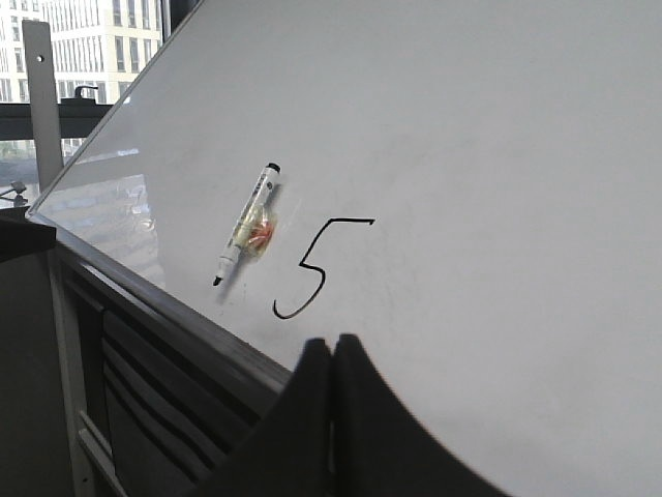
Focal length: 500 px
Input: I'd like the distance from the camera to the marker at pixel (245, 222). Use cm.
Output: 47.5cm
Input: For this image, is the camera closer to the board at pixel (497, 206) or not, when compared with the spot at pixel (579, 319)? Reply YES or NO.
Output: NO
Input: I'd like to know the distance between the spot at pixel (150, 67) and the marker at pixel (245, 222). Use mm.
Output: 585mm
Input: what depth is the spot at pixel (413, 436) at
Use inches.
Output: 2.9in
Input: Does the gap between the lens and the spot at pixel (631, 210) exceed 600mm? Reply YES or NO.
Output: NO
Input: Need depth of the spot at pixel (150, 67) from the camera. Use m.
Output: 0.918m
